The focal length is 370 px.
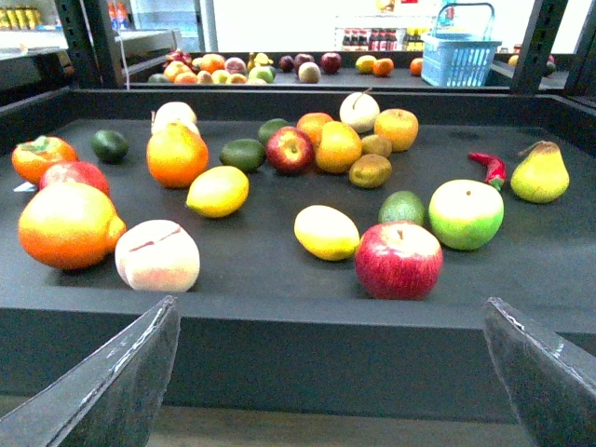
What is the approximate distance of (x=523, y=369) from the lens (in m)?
0.083

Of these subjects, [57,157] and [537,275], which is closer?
[537,275]

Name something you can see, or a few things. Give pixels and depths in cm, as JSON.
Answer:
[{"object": "black shelf", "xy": [521, 280], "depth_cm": 39.9}, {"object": "big orange", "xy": [68, 224], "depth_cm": 37.2}, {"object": "green apple", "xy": [466, 212], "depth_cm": 42.6}, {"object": "avocado", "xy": [402, 208], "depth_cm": 46.7}, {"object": "red apple", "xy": [399, 260], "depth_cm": 32.8}, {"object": "lemon", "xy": [326, 232], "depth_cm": 41.3}]

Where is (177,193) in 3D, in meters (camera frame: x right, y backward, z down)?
(-0.194, -0.595, -0.056)

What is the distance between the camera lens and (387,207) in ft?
1.577

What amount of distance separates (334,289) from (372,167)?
0.281 metres

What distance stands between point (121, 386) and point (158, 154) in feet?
1.822

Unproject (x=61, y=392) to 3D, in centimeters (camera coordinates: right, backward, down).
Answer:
(-4.2, -6.5, 2.9)

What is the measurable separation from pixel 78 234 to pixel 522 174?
1.973ft

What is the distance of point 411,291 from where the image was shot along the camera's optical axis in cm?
33.1

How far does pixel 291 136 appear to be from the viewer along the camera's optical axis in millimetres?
640

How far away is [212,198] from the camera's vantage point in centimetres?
49.8

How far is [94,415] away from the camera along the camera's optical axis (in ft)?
0.212

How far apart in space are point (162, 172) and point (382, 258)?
39.9 cm

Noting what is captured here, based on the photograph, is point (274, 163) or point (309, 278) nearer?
point (309, 278)

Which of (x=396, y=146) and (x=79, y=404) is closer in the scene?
(x=79, y=404)

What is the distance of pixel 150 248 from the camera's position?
336 millimetres

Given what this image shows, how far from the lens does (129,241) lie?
0.343 m
